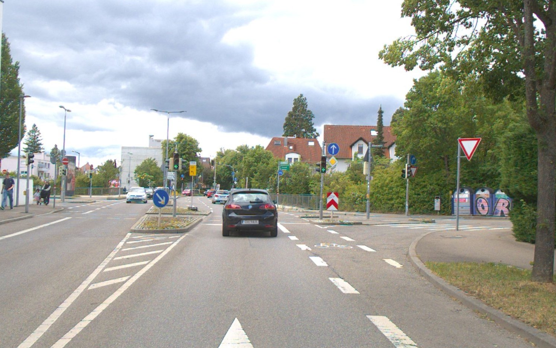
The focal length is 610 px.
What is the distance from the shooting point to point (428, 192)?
39.1 m

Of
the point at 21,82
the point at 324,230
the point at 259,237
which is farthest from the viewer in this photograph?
the point at 21,82

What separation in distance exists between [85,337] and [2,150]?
37694mm

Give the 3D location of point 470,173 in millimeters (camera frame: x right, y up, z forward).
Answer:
(12274, 37, 38896)

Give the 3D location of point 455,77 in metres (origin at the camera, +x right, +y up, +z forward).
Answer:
(2.92, 1.51, 10.07)

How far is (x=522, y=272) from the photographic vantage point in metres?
10.3

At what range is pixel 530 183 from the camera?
50.2 feet

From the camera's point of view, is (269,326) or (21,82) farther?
(21,82)

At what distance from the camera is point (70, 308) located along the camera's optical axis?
293 inches

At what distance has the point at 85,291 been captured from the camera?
28.4 feet

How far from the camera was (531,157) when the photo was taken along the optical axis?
597 inches

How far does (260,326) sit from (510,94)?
251 inches

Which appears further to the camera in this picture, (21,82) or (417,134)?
(21,82)

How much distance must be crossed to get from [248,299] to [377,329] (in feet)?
7.05

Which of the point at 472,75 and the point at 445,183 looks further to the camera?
the point at 445,183

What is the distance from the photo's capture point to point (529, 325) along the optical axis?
655 centimetres

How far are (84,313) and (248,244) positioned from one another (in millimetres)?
8754

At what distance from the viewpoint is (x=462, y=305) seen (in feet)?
26.7

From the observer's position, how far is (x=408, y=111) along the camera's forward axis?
39.0 metres

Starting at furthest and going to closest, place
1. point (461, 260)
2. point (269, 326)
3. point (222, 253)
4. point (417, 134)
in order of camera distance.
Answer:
1. point (417, 134)
2. point (222, 253)
3. point (461, 260)
4. point (269, 326)

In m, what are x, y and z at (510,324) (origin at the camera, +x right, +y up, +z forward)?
(2.62, -1.62, 6.88)

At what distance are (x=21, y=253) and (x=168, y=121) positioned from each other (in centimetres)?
4525

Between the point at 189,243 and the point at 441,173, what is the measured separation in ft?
85.1
